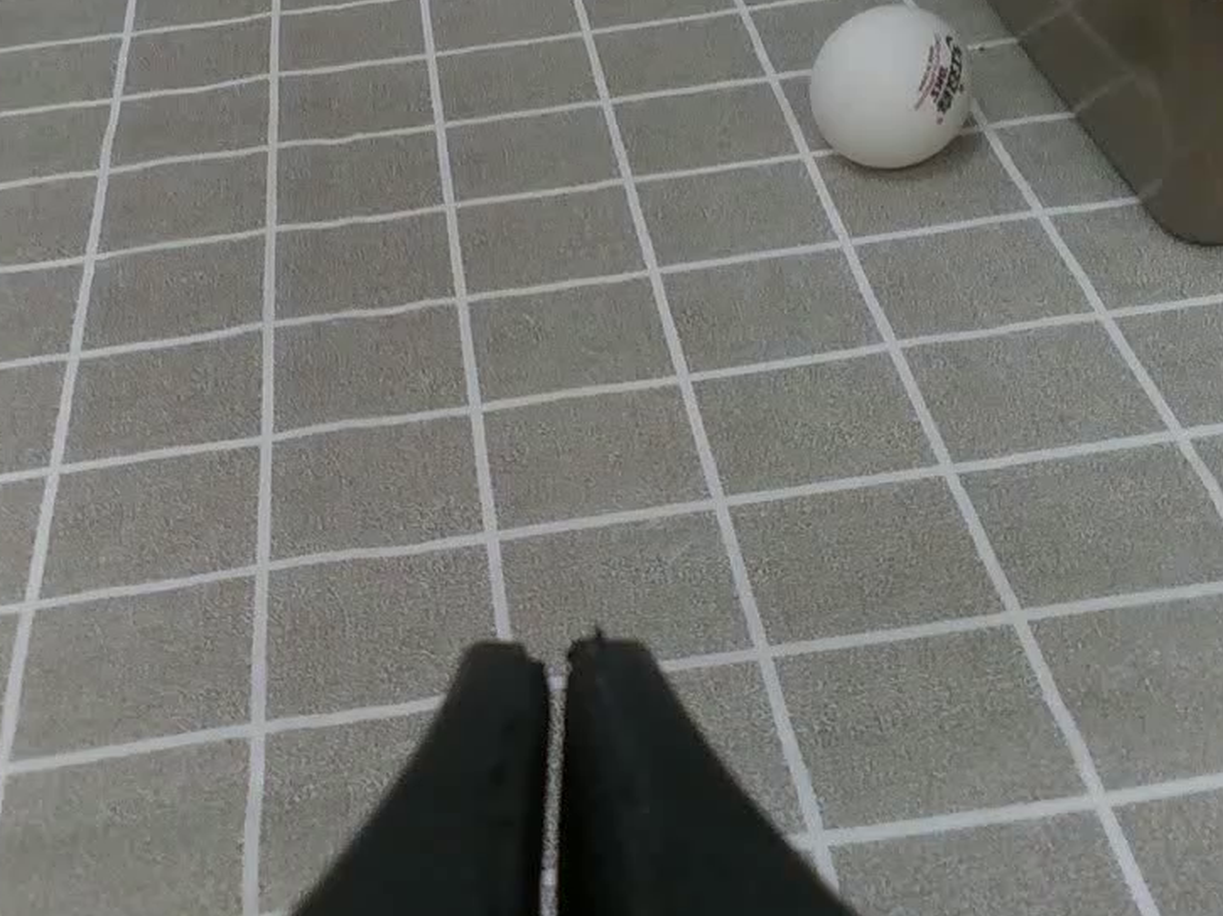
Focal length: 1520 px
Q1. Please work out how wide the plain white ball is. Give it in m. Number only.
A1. 0.038

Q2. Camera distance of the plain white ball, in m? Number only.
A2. 0.375

